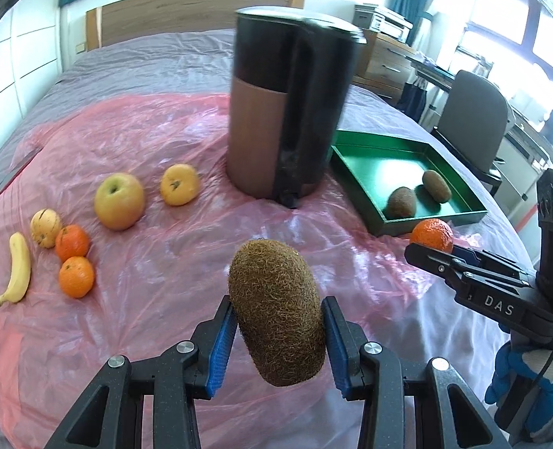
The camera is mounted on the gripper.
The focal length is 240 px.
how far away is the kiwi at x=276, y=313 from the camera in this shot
8.8 centimetres
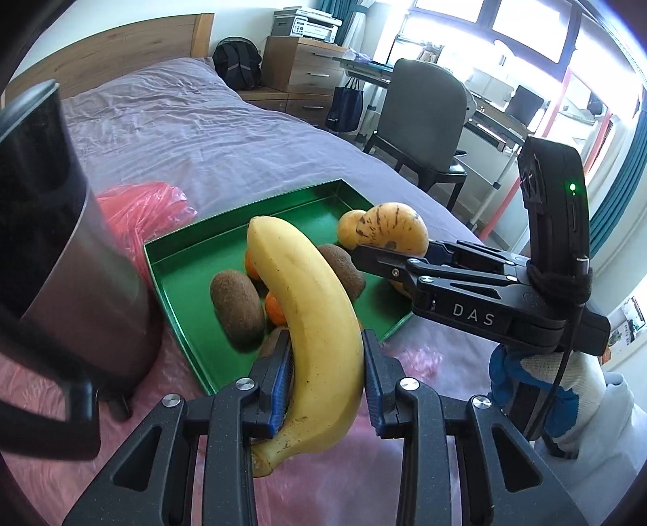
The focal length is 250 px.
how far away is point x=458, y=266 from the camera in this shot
17.8 centimetres
